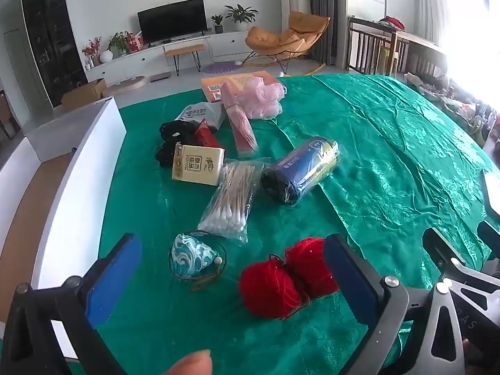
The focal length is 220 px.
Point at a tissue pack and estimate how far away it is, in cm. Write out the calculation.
Location: (198, 164)
Endpoints: (195, 183), (200, 146)
Apparent size = sqrt((200 - 195)^2 + (183 - 146)^2) = 37 px
Physical size: about 5.5 cm
Depth = focal length * physical size / apparent size = 220 * 5.5 / 37 = 32.7 cm
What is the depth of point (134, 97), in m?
2.120
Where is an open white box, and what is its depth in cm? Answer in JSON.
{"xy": [78, 185], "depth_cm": 23.9}
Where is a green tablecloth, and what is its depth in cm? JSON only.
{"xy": [385, 150], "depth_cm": 33.8}
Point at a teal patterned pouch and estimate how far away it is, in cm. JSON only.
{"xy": [193, 257], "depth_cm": 21.4}
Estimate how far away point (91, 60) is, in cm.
219.2
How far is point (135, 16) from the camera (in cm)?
203.5
